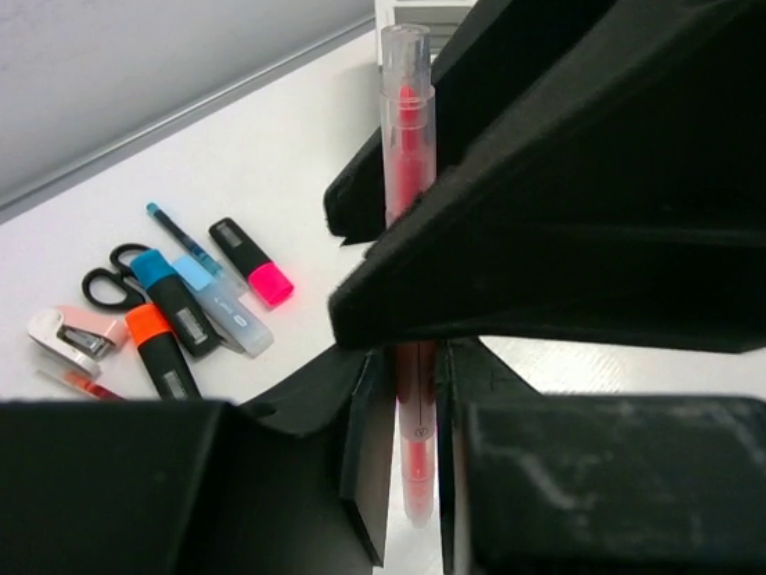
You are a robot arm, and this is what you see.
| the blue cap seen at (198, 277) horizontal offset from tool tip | left 8 inches |
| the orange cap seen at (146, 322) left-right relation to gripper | left |
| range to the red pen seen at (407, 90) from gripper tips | 3 inches |
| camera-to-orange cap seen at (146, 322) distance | 17 inches |
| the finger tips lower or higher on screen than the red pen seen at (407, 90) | lower |
